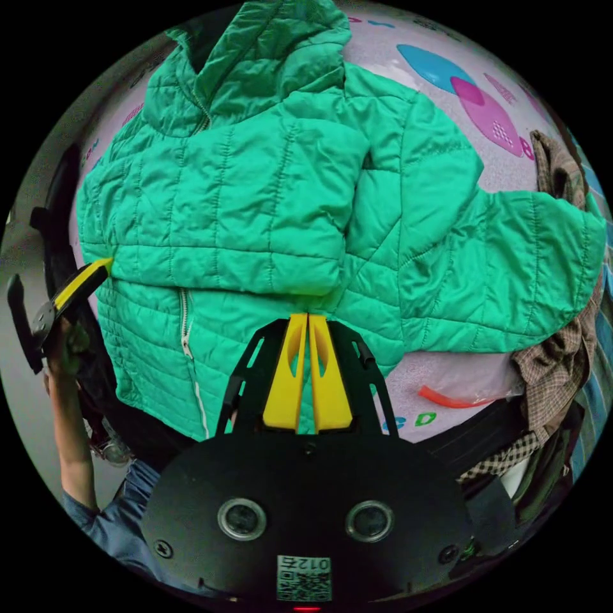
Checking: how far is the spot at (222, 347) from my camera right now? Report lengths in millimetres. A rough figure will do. 153 mm
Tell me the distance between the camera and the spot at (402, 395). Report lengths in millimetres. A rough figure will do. 189 mm
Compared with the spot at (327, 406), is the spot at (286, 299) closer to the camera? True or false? False
